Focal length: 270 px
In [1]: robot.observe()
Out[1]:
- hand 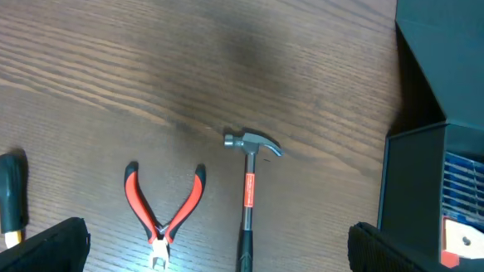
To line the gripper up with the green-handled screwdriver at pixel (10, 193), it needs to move 204 millimetres to the left.
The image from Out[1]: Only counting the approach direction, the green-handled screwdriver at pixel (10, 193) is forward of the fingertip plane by 139 millimetres.
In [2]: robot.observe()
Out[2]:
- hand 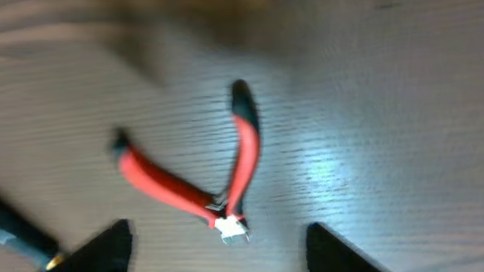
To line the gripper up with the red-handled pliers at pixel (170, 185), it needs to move 29 millimetres to the left.
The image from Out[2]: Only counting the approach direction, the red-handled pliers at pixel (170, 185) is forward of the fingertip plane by 63 millimetres.
